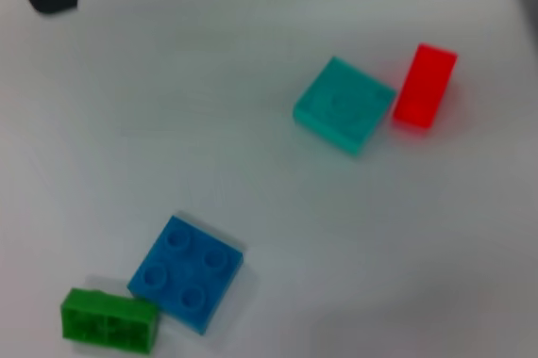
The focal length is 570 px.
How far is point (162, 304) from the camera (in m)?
0.20
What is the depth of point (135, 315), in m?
0.19
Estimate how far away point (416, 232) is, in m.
0.22
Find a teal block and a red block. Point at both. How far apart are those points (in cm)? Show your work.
Teal block: pixel (344, 105), depth ≈ 23.1 cm
Red block: pixel (426, 84), depth ≈ 23.0 cm
Offset across the image ≈ 3.3 cm
Depth offset = 23.1 - 23.0 = 0.1 cm
Distance = √(offset across the image² + depth offset²) = √(3.3² + 0.1²) = 3.3 cm
